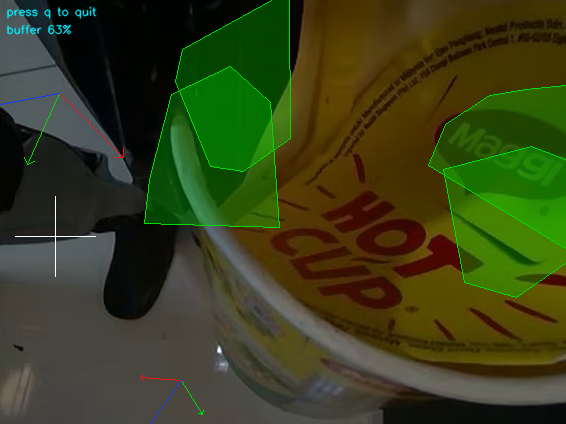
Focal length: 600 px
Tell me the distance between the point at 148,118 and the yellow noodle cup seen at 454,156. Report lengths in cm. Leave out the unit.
6.9
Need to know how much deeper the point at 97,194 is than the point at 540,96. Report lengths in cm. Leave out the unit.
41.4
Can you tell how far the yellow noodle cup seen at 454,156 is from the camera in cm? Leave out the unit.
12.0
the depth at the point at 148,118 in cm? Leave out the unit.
7.3
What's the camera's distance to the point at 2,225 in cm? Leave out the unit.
40.2
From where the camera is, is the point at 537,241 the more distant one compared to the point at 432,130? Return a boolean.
False
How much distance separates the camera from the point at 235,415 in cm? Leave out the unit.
60.2
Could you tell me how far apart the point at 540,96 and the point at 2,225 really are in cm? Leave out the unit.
38.1
